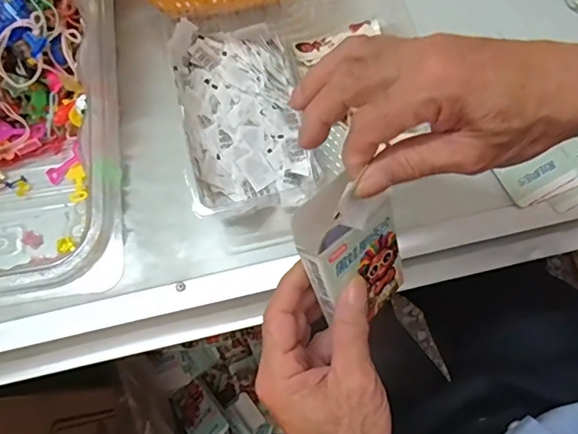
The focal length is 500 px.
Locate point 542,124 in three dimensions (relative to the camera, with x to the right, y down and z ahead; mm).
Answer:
(127, -46, 250)

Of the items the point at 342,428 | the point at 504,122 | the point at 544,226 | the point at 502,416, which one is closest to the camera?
the point at 504,122

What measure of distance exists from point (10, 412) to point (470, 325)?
0.487 metres

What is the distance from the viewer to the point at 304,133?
302 millimetres

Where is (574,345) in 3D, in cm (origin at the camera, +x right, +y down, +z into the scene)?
(28.4, 12.8, 49.5)

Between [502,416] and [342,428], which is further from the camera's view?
[502,416]

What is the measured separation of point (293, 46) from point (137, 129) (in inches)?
6.61

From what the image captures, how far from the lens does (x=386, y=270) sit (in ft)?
1.157

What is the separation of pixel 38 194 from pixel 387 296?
322 mm

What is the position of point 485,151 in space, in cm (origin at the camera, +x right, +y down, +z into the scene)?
(10.1, -3.3, 25.7)

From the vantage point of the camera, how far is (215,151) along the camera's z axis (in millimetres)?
430

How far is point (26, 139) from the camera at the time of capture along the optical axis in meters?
0.457

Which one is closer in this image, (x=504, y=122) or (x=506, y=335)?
(x=504, y=122)

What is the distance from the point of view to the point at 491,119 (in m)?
0.244

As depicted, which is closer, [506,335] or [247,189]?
[247,189]

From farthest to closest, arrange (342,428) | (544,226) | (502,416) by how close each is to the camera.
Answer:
(502,416)
(544,226)
(342,428)

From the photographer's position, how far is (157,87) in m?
0.480

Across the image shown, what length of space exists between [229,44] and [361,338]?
0.295 m

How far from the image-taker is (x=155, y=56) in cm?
48.7

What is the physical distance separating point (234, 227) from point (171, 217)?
0.193 feet

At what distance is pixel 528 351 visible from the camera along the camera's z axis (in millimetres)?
509

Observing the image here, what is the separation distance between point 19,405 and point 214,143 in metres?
0.360

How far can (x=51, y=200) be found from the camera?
455 millimetres
